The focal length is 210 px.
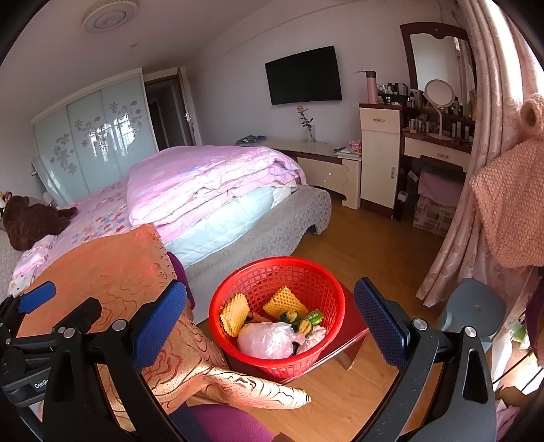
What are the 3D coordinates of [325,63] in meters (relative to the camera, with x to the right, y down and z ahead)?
(0.483, -1.397, 1.380)

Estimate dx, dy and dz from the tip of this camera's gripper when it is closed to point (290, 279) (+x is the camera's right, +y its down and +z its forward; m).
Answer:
(0.038, 0.070, 0.258)

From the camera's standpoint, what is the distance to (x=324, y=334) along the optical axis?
32.9cm

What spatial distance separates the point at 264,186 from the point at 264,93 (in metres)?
1.765

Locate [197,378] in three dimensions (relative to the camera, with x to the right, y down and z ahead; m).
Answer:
(-0.083, 0.175, 0.179)

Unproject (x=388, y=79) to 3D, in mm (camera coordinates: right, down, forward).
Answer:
(898, -1096, 1113)

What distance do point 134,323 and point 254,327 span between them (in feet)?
0.799

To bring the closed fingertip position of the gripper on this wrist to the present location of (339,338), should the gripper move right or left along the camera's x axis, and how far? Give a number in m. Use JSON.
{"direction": "right", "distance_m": 0.149}

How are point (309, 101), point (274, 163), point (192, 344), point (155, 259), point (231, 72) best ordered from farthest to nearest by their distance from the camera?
point (231, 72)
point (309, 101)
point (274, 163)
point (155, 259)
point (192, 344)

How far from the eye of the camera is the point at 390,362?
63 mm

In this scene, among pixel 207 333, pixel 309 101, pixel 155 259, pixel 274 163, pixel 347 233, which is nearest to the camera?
pixel 155 259

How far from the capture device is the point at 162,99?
10.375 ft

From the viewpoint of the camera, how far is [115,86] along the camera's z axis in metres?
2.195

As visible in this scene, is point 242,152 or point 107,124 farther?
point 107,124

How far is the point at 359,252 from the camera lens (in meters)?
1.113

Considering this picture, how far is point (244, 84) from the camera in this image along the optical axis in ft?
7.546

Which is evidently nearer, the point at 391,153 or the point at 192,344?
the point at 192,344

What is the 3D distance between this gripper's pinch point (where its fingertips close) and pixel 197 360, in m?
0.150

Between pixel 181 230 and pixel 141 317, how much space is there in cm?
78.7

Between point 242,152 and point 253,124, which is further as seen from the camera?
point 253,124

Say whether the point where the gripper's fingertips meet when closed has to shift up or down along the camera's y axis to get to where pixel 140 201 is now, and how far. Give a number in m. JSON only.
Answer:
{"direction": "up", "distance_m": 0.129}

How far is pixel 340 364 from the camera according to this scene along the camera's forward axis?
62.1cm

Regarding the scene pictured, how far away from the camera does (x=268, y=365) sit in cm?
21.1

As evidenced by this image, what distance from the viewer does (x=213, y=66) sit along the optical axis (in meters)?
2.544

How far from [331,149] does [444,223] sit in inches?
42.70

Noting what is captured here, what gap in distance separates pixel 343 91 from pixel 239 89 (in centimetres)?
157.0

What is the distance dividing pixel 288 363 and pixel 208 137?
4091 millimetres
